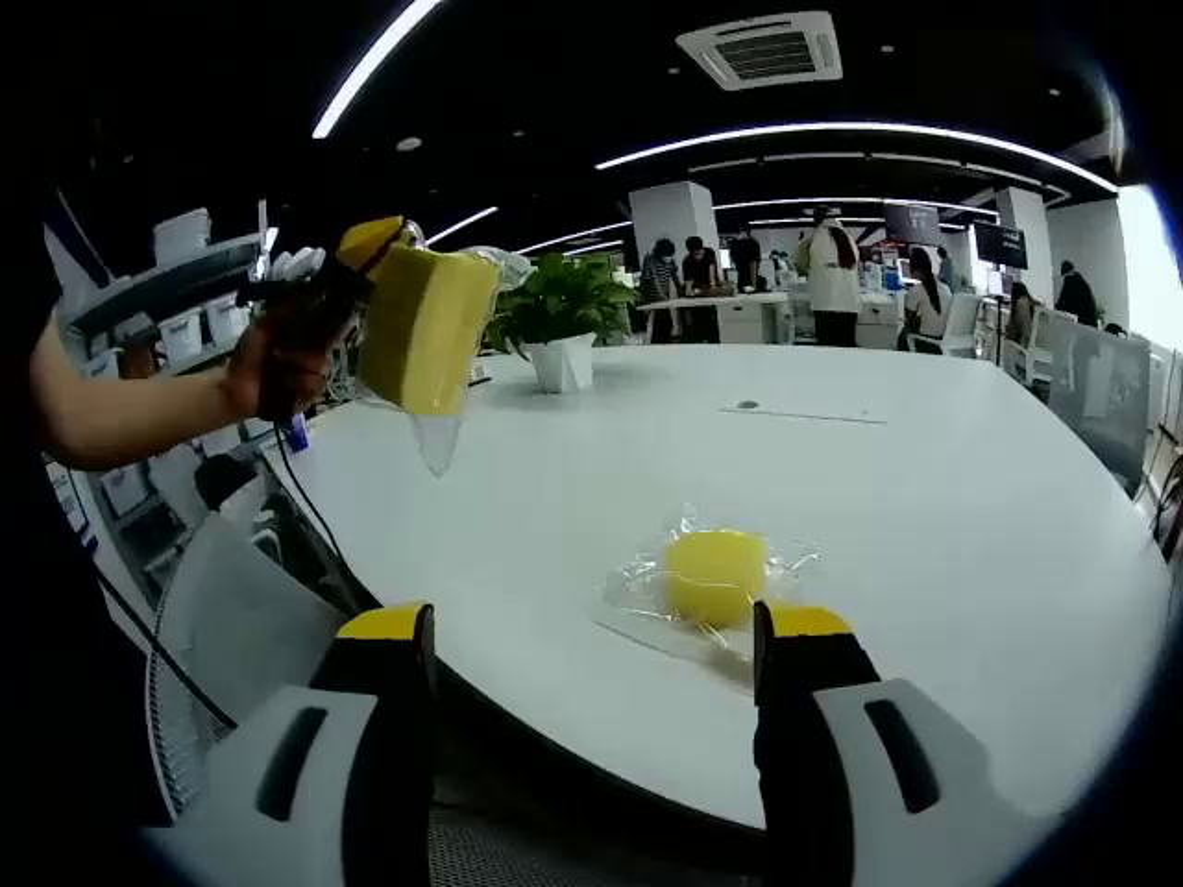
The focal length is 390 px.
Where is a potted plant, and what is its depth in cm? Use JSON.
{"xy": [568, 303], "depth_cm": 83.2}
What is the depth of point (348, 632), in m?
0.08
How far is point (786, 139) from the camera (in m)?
3.18
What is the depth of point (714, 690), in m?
0.20
